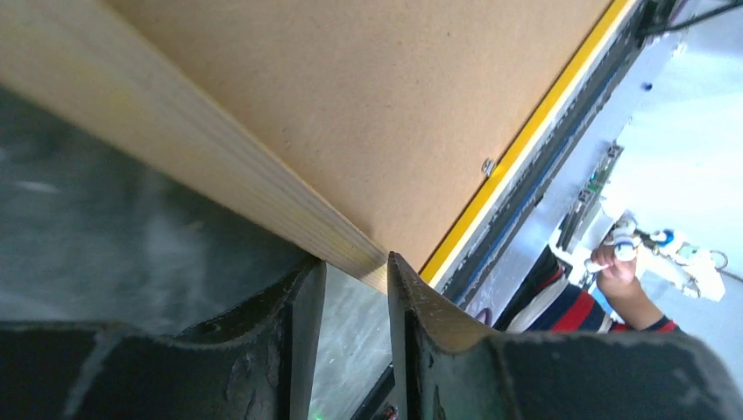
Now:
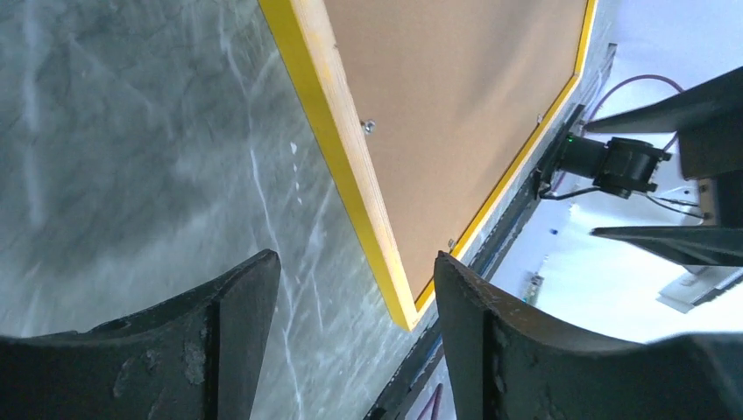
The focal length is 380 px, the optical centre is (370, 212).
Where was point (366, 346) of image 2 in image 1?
[371, 318]
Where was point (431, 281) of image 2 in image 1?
[469, 214]
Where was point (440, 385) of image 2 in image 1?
[486, 299]
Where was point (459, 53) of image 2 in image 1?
out of view
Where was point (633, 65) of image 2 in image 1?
out of view
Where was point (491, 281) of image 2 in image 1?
[559, 172]
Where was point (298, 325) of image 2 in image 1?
hidden
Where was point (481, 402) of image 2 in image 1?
on the gripper
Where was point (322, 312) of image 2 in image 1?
hidden
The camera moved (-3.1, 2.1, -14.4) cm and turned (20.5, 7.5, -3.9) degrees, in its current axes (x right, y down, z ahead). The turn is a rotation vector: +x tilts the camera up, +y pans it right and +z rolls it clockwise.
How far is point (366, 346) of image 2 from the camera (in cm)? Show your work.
Match in image 1: (371, 318)
Lens distortion: small
With the camera's turn undone = (371, 318) rotated by (-20.5, -7.5, 3.9) degrees = (302, 489)
Shift in y = 489 − 346 = 143 px
Pixels from centre = 489 − 212 = 277 px
Depth = (focal length × move down − pixels from centre × move ahead) ÷ shift = (380 × 2.1 − 277 × (-14.4)) ÷ 143 = (798 − (-3988.8)) ÷ 143 = 4786.8 ÷ 143 = 33.5 cm
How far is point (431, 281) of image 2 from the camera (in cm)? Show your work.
Match in image 1: (469, 214)
Lens distortion: small
With the camera's turn undone = (469, 214) rotated by (-20.5, -7.5, 3.9) degrees = (417, 360)
Shift in y = 360 − 281 = 79 px
Pixels from centre = 360 − 212 = 148 px
Depth = (focal length × move down − pixels from centre × move ahead) ÷ shift = (380 × 2.1 − 148 × (-14.4)) ÷ 79 = (798 − (-2131.2)) ÷ 79 = 2929.2 ÷ 79 = 37.1 cm
